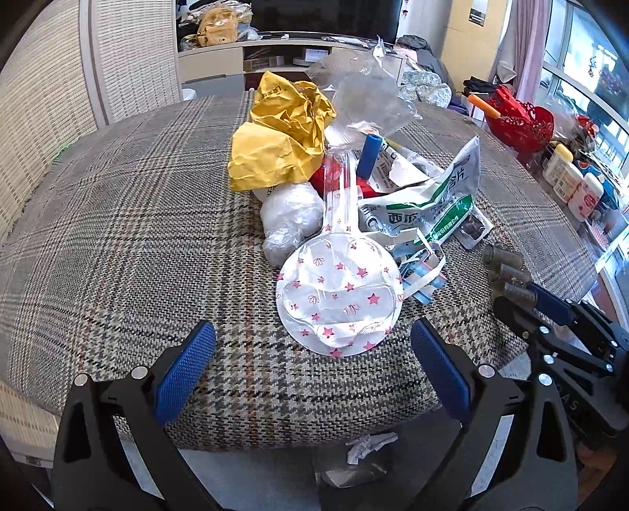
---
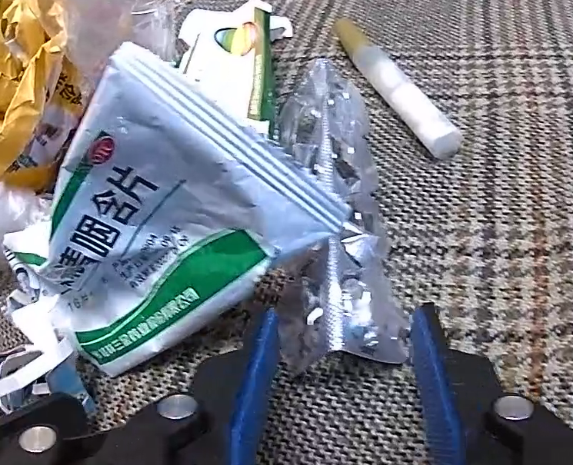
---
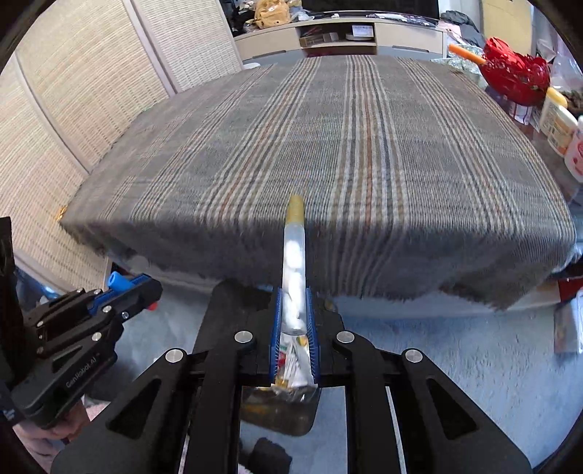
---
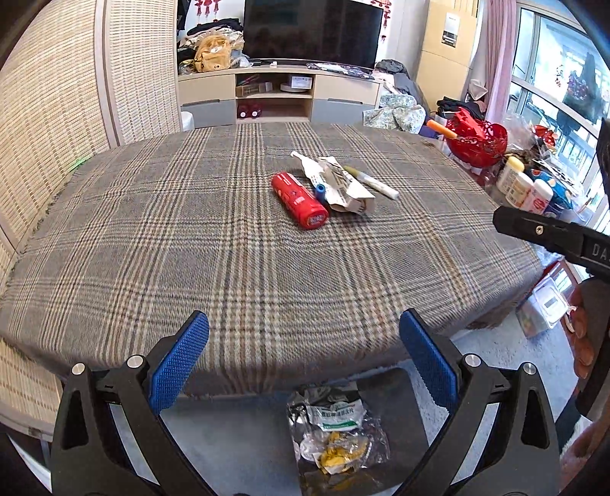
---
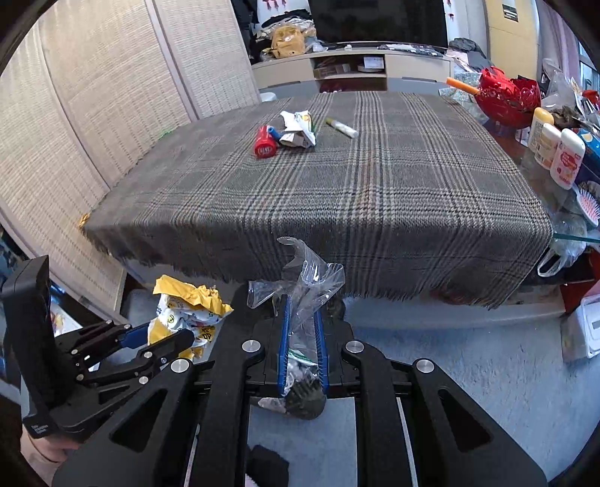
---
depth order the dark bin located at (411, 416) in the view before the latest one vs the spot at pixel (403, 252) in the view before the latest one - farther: the dark bin located at (411, 416) in the view before the latest one
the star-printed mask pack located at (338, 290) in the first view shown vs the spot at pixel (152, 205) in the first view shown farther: the spot at pixel (152, 205) in the first view shown
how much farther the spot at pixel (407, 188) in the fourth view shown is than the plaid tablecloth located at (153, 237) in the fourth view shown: 12.2 cm
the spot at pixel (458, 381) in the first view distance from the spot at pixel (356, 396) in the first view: 6.1 cm
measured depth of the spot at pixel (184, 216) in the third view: 19.5 cm
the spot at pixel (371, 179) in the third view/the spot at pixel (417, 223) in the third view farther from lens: the spot at pixel (371, 179) in the third view
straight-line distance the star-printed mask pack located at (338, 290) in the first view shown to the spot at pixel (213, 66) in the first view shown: 150.6 cm
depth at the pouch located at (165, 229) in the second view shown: 12.0 cm
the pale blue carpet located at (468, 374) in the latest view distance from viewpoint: 38.0 cm
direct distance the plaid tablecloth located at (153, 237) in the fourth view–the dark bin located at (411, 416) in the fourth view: 50.4 cm
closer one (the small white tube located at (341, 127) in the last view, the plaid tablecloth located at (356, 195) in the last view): the plaid tablecloth
